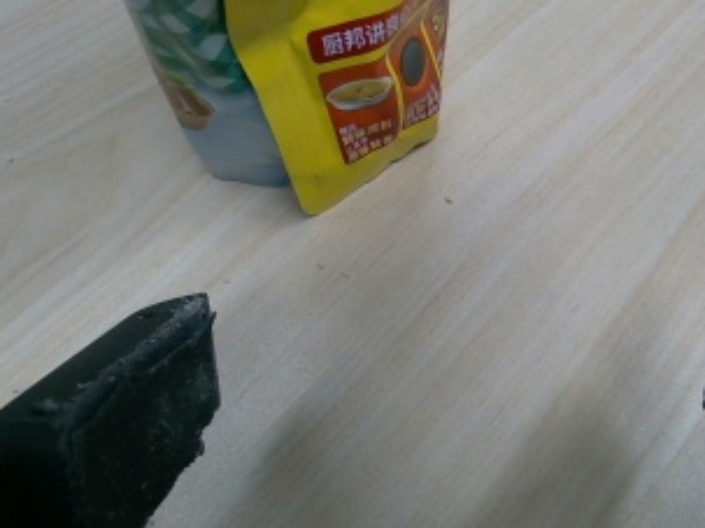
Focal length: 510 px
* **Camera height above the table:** 12 centimeters
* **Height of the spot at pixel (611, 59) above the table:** 0 centimeters
